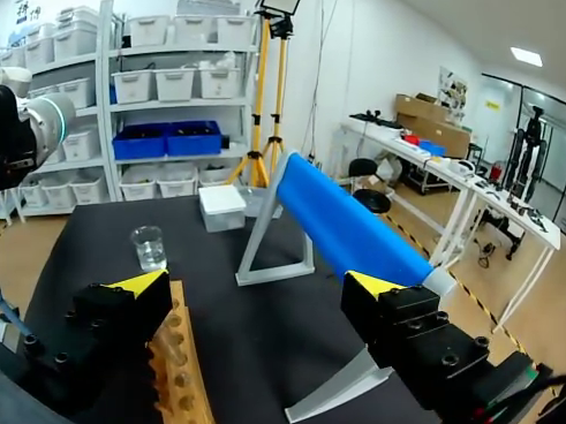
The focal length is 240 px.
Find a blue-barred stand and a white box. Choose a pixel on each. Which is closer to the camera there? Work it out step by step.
Blue-barred stand: pixel (346, 224), depth ≈ 22.5 cm
White box: pixel (221, 209), depth ≈ 59.1 cm
Compare the depths: 22.5 < 59.1
Closer: blue-barred stand
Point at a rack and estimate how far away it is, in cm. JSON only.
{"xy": [182, 375], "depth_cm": 20.8}
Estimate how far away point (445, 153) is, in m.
2.380
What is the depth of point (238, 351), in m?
0.320
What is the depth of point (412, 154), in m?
1.570
